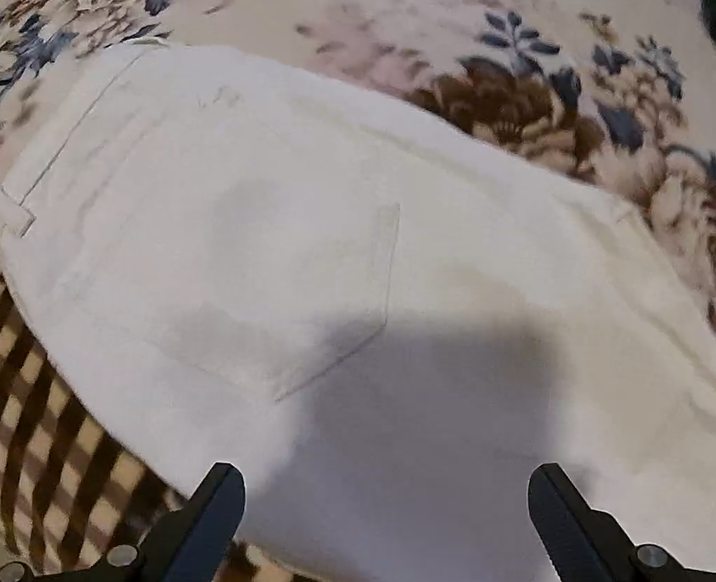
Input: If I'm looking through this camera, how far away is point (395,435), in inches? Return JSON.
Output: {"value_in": 7.1}
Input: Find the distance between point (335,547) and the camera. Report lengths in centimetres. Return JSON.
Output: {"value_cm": 16.3}
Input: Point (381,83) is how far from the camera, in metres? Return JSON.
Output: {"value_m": 0.246}
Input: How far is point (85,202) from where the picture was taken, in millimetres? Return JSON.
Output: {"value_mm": 206}
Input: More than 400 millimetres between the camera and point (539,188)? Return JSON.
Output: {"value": false}
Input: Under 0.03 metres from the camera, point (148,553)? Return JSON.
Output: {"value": false}
